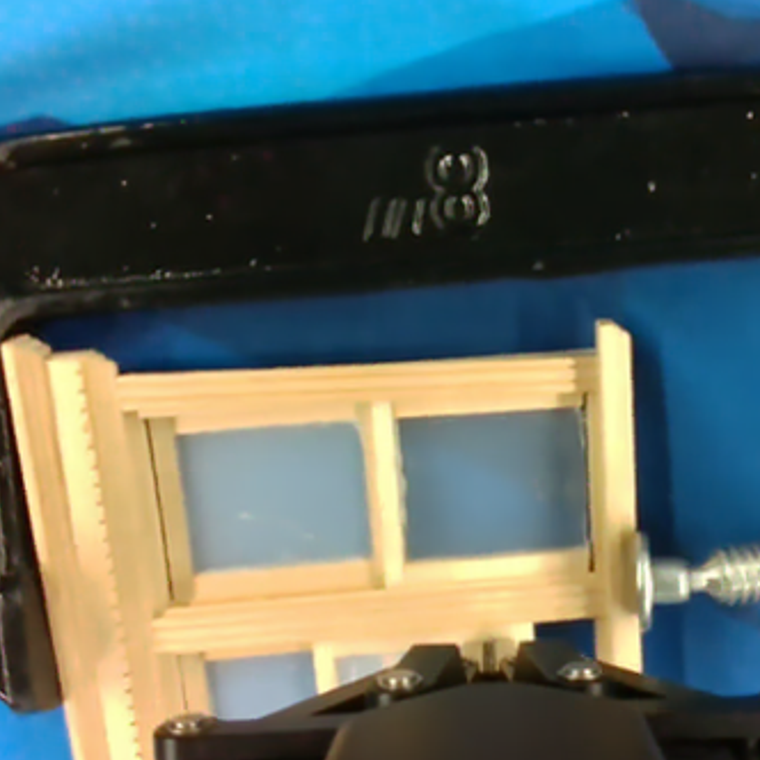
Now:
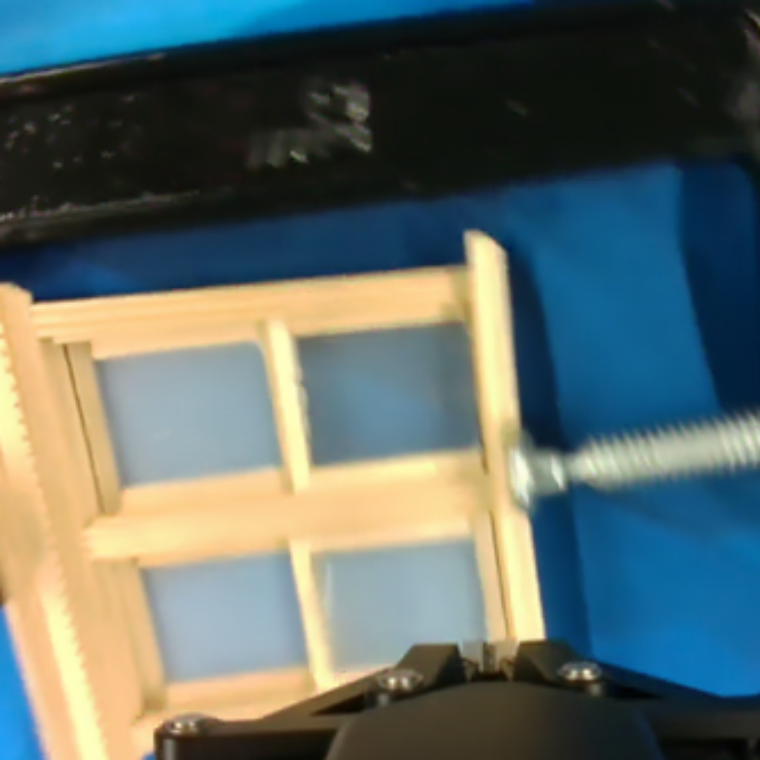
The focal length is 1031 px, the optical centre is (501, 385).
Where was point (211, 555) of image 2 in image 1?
[288, 650]
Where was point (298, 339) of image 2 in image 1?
[401, 423]
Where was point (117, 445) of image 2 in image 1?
[194, 527]
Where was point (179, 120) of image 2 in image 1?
[290, 184]
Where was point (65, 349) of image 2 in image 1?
[147, 423]
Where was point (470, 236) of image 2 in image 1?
[599, 321]
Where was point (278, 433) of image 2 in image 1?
[371, 522]
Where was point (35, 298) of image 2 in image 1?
[121, 369]
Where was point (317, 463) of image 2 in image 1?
[411, 556]
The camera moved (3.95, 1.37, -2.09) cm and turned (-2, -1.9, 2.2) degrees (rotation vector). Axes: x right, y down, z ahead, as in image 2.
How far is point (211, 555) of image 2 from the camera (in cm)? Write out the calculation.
Same point in image 1: (288, 650)
Lens distortion: small
With the camera's turn undone = (288, 650) rotated by (2, 1.9, -2.2) degrees = (335, 618)
Disparity in x = 335 - 211 = 124 px
Pixels from centre = 335 - 501 = -166 px
Depth = (focal length · move right - pixels from centre · move ahead) / disparity = (1031 · 3.95 - (-166) · (-2.09)) / 124 = (4072.45 - 346.94) / 124 = 3725.51 / 124 = 30.0 cm
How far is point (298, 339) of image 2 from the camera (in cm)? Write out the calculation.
Same point in image 1: (401, 423)
Lens distortion: small
With the camera's turn undone = (401, 423) rotated by (2, 1.9, -2.2) degrees = (436, 390)
Disparity in x = 436 - 298 = 138 px
Pixels from centre = 436 - 501 = -65 px
Depth = (focal length · move right - pixels from centre · move ahead) / disparity = (1031 · 3.95 - (-65) · (-2.09)) / 138 = (4072.45 - 135.85) / 138 = 3936.6 / 138 = 28.5 cm
